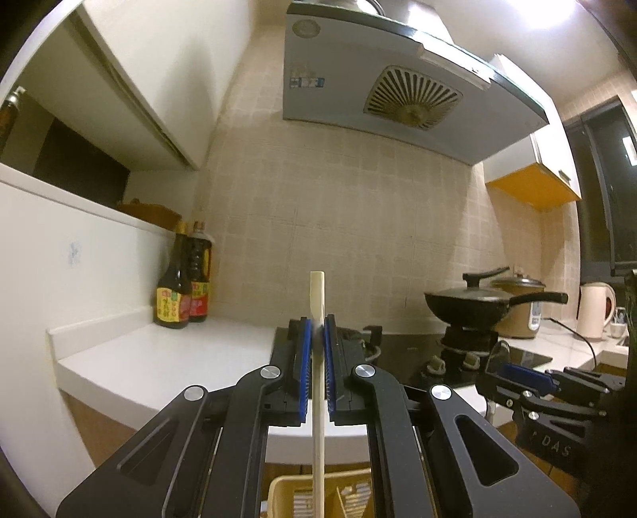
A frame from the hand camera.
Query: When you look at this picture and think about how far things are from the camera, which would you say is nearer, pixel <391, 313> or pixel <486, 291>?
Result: pixel <486, 291>
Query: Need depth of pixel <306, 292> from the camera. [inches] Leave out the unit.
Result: 32.7
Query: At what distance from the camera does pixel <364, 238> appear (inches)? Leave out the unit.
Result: 33.9
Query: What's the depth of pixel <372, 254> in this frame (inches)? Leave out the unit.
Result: 34.0
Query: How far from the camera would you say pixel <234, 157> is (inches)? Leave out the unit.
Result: 31.9
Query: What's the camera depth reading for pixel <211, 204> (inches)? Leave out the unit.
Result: 31.4
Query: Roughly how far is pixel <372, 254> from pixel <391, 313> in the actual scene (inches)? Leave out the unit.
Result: 9.1
